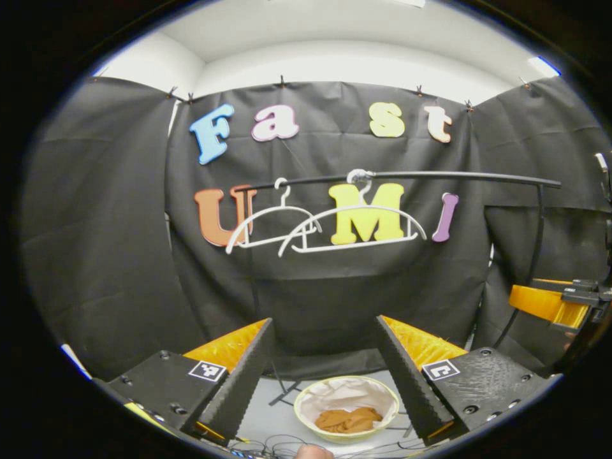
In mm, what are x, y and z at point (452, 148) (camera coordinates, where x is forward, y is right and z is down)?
(689, 666, -439)

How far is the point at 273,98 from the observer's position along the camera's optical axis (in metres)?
0.809

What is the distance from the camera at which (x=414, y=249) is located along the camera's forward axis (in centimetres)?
81.2

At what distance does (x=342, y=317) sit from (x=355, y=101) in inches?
45.44

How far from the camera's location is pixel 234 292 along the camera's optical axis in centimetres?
87.9

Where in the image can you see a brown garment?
[347,419]

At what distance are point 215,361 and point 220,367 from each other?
0.52 inches

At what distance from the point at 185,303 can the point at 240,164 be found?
31.09 inches

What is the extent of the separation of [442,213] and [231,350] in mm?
918

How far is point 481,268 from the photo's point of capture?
0.690 meters

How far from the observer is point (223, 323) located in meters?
0.917

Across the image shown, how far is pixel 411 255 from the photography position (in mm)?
819

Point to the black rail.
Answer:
[462, 176]

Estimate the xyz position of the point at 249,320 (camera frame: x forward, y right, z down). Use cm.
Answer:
(92.1, -30.1, 52.7)

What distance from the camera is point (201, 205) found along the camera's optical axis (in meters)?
0.839

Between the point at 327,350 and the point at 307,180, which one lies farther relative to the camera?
the point at 327,350

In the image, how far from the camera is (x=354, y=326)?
0.869m

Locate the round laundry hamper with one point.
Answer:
(333,391)

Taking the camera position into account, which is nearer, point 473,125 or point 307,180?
point 307,180
